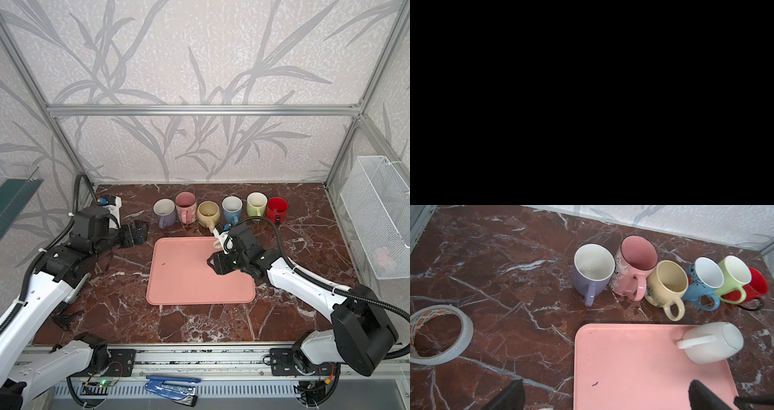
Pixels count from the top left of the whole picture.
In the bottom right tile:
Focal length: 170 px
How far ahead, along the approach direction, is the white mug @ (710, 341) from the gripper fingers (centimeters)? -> 20.3 cm
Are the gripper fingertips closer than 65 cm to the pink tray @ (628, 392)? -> Yep
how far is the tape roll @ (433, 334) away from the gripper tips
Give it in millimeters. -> 367 mm
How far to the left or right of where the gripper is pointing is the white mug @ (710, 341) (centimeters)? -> Right by 21.5 cm
